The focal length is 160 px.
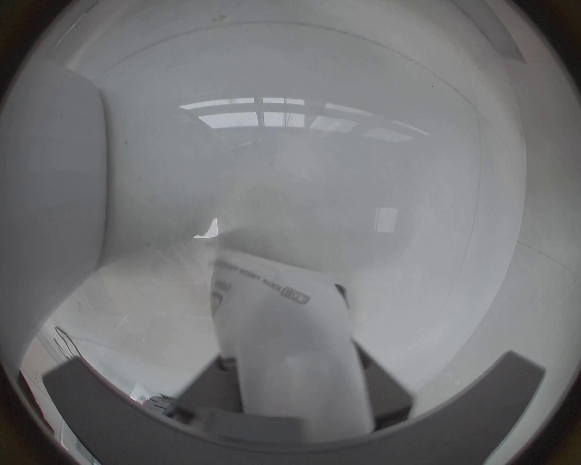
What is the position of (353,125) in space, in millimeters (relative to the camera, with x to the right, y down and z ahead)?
(45, -75, 91)

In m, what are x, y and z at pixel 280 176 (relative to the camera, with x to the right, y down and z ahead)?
(-0.006, -0.035, 0.095)

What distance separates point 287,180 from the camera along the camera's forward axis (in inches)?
3.75

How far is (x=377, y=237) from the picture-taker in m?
0.107

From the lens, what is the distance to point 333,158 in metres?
0.095

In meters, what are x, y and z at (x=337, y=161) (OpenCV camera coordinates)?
(0.032, -0.048, 0.095)

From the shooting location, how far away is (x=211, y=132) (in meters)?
0.082

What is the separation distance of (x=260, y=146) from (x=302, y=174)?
32 mm

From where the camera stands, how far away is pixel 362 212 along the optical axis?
10.3 centimetres

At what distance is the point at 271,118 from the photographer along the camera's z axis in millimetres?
85

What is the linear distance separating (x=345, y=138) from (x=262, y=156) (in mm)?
57

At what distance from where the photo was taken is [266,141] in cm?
8.8

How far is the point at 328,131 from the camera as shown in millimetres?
91

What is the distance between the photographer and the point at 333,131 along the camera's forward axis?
0.299ft
